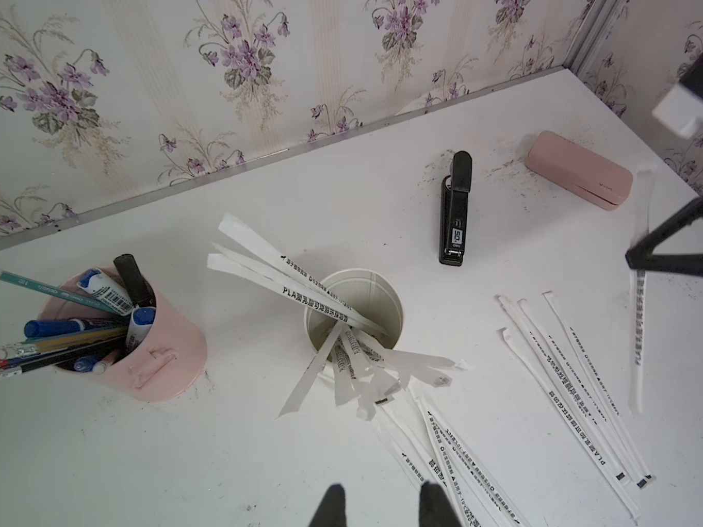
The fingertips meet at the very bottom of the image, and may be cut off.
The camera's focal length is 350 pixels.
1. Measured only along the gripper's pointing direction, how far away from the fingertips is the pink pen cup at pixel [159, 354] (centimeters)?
19.2 cm
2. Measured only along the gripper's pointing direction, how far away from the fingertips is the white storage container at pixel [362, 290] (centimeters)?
26.2 cm
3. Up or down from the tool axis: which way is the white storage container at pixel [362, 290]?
Down
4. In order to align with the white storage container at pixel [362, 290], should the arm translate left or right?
Left
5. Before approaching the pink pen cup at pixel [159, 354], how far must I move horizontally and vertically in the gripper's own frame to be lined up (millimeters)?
Left 204 mm, then down 86 mm
